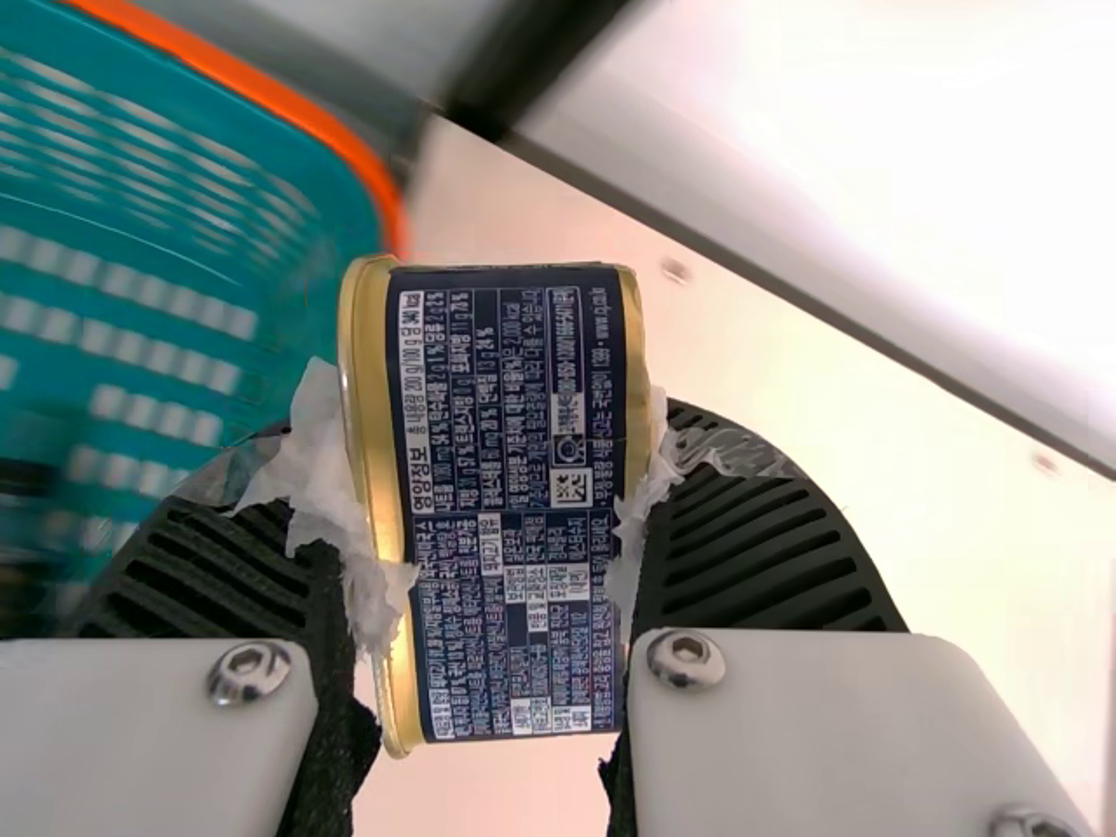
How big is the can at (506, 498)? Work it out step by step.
Real size ≈ 8.1 cm
Endpoints: (482, 267), (531, 735)
Size in pixels = sqrt((531 - 482)^2 + (735 - 267)^2) = 471 px
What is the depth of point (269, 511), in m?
0.098
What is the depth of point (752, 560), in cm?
9.0
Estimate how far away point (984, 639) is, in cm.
55.5
